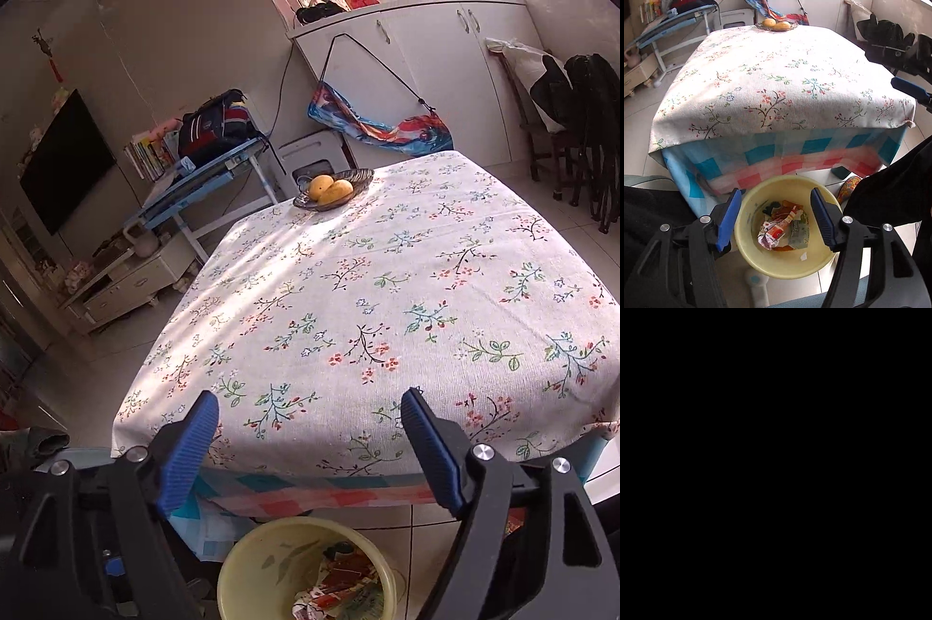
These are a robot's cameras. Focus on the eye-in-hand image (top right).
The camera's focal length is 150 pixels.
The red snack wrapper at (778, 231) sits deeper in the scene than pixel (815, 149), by 4 in.
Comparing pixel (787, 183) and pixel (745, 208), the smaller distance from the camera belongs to pixel (745, 208).
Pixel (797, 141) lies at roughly 10 in from the camera.
